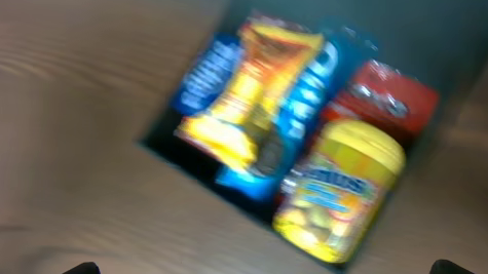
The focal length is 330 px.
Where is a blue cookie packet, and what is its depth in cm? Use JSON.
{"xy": [207, 79], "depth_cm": 27.8}
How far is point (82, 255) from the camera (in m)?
0.350
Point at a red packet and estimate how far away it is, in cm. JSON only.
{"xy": [384, 99], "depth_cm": 28.9}
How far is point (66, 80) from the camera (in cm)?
42.8
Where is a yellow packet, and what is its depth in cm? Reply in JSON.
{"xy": [279, 48], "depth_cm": 28.4}
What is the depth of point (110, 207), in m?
0.358
